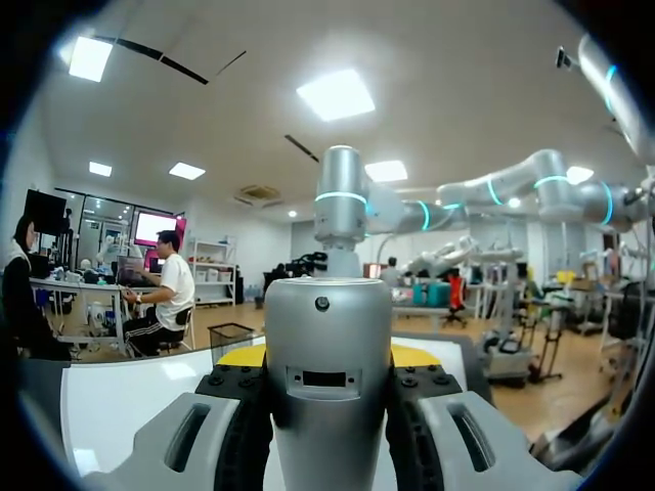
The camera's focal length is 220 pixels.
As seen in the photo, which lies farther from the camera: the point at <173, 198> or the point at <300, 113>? the point at <173, 198>
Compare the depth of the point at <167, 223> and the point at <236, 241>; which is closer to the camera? the point at <167, 223>
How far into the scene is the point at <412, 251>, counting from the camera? around 15.7 ft
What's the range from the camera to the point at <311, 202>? around 16.0 ft
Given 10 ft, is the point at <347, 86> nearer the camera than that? yes
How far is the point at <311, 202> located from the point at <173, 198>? around 11.8 ft
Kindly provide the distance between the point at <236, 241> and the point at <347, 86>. around 15.2 ft
